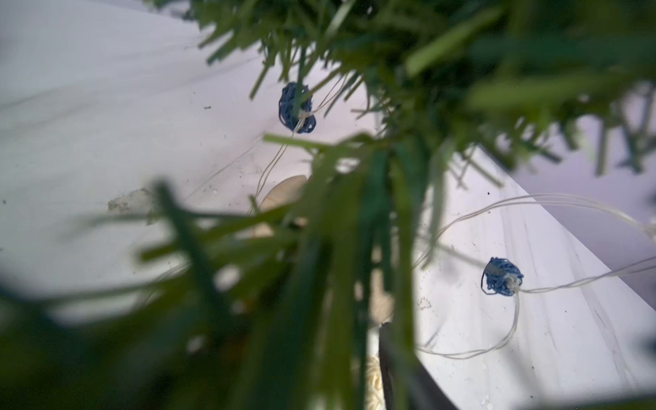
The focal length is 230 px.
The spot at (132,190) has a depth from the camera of 153mm.
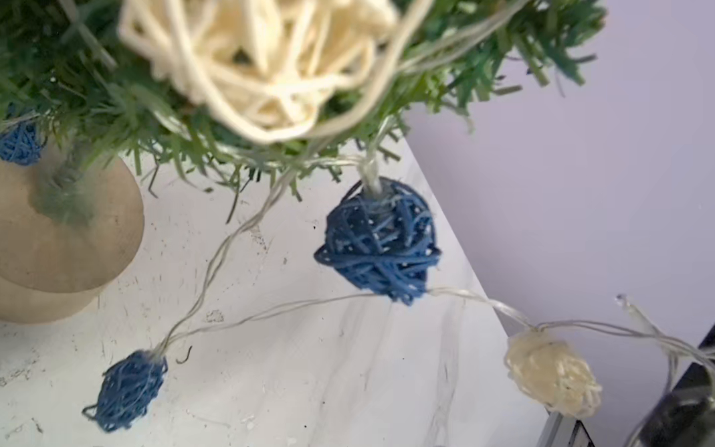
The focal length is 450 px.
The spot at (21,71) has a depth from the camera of 102mm.
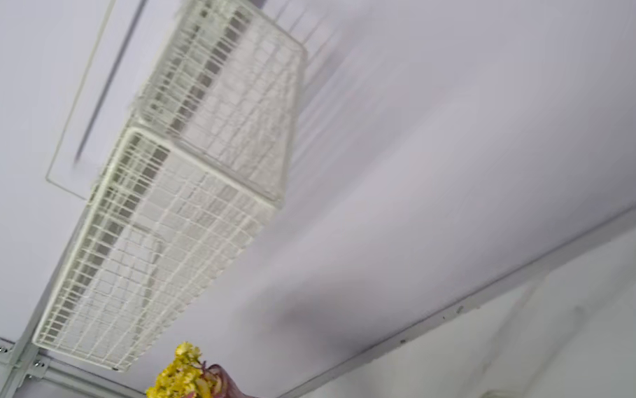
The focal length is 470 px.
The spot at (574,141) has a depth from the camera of 427mm.
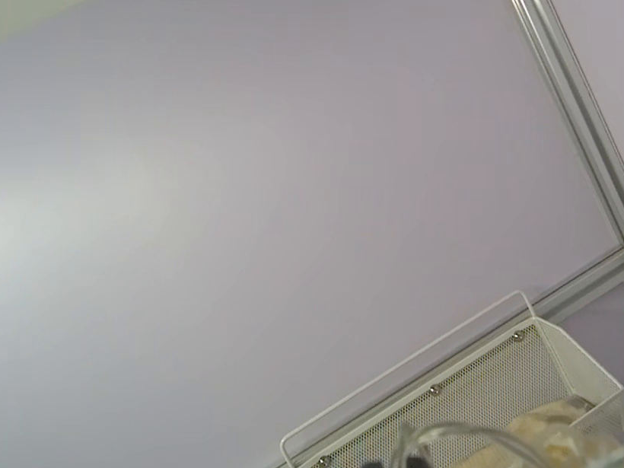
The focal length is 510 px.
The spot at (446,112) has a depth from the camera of 583mm.
